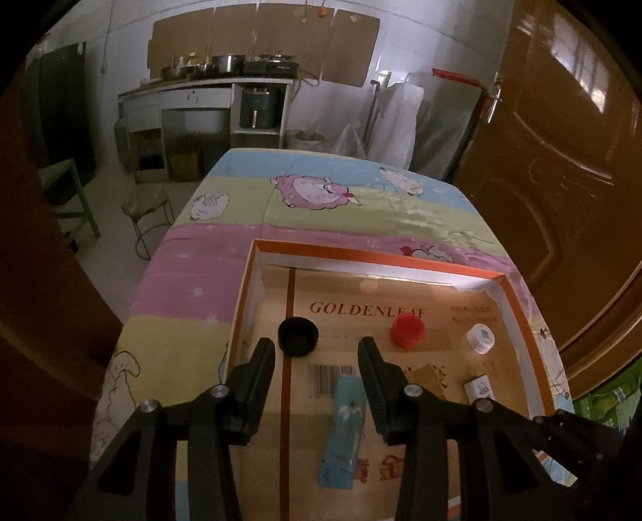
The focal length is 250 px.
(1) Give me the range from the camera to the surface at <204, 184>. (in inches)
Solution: 13 in.
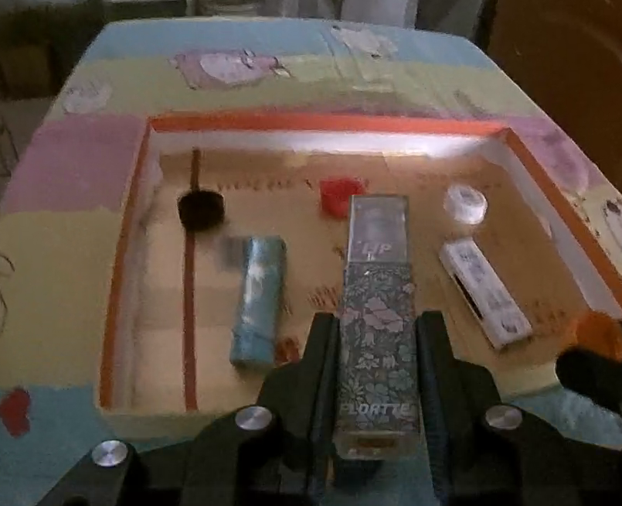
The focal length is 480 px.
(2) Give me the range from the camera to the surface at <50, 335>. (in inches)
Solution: 9 in.
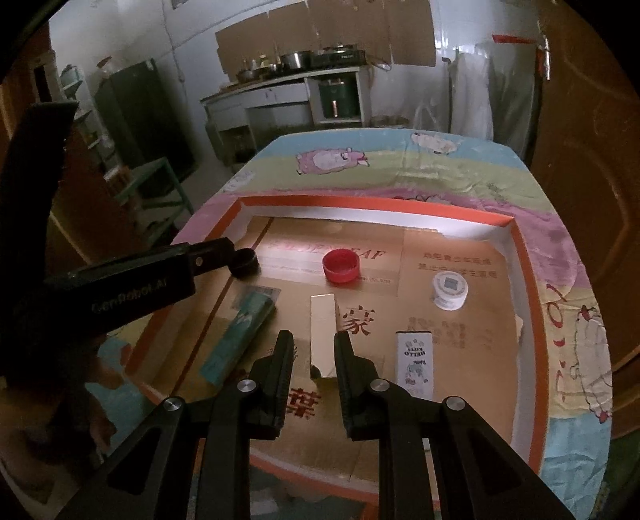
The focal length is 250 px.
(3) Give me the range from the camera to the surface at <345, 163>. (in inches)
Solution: 14 in.
